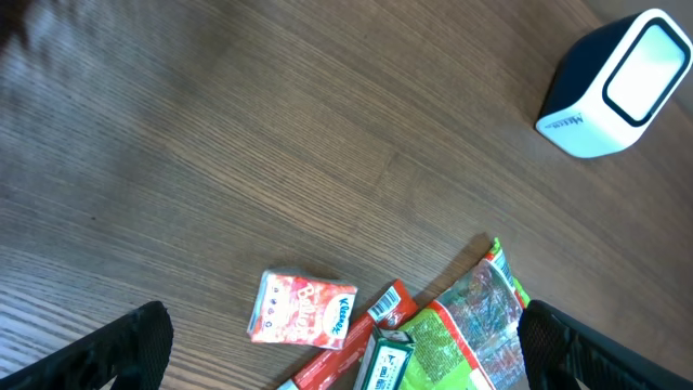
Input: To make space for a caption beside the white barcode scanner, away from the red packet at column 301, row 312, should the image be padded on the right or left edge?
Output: Right.
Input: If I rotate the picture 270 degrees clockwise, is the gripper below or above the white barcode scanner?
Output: Below.
